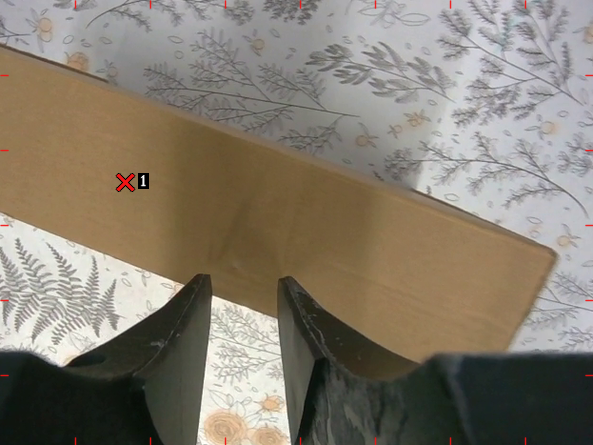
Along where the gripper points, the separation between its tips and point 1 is 3 centimetres.
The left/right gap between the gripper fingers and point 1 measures 4 centimetres to the left.
